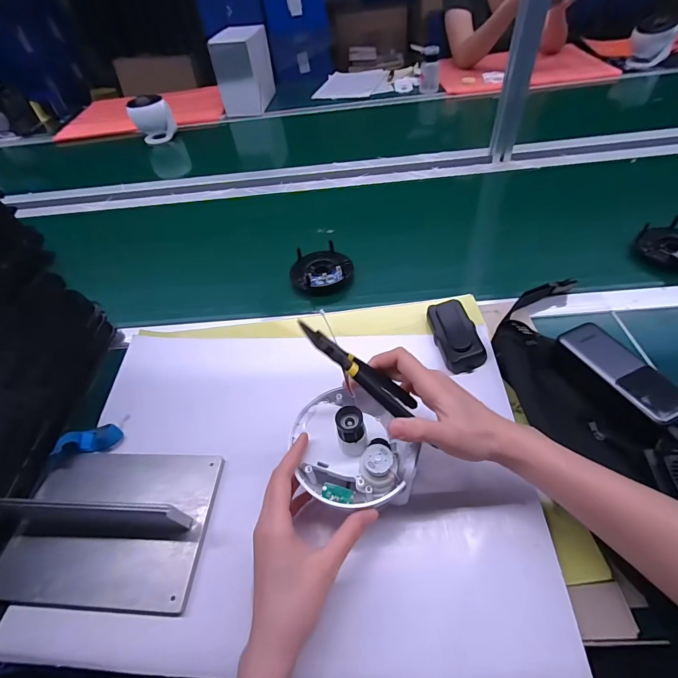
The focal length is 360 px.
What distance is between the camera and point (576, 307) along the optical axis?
1.677 feet

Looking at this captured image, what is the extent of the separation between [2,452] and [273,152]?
47.08 inches

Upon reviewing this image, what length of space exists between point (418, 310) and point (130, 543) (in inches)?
16.99

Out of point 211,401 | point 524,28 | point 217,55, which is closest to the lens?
point 211,401

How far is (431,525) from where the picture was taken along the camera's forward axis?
346 mm

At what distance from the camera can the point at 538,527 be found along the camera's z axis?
1.073 feet

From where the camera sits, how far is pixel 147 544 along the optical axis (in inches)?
13.95

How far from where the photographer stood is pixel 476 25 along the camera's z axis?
1245mm

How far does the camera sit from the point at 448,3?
1.287 metres

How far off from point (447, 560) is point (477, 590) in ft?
0.101

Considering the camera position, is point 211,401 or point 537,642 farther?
point 211,401

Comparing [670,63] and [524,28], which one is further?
[670,63]

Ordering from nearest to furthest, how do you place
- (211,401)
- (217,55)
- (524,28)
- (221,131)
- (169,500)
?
(169,500)
(211,401)
(524,28)
(217,55)
(221,131)

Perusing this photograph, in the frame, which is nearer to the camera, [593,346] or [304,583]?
[304,583]

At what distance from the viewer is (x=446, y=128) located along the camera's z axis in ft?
4.877

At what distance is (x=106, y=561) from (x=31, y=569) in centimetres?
7.2

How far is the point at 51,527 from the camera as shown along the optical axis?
1.211 ft

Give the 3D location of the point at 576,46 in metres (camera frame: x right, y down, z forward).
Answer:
(0.824, -1.013, 1.247)

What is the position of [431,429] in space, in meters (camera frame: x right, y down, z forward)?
(0.071, 0.070, 0.278)

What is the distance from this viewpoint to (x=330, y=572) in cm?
27.7

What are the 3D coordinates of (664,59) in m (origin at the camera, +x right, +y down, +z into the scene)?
(0.986, -0.848, 1.090)

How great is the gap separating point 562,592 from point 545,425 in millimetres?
145

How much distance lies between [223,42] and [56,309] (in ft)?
3.354
